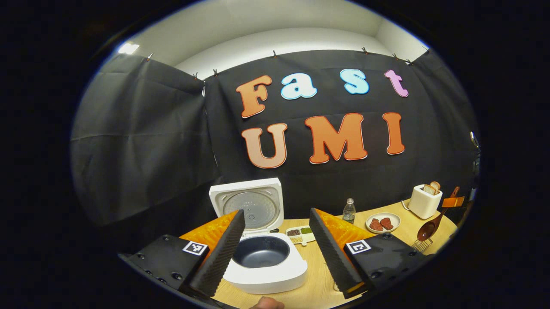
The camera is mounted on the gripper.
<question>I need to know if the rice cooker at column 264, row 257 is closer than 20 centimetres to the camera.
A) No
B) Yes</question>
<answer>A</answer>
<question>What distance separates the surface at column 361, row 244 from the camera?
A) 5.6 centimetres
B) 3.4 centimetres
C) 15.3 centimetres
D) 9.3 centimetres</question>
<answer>A</answer>
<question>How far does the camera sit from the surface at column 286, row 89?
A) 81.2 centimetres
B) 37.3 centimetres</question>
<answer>A</answer>
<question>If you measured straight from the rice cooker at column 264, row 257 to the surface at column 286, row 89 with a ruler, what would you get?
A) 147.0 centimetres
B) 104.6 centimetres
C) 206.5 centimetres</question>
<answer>B</answer>
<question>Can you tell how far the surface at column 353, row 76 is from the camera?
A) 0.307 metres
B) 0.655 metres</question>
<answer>B</answer>
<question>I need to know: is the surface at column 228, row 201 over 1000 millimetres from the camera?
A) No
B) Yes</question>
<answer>A</answer>
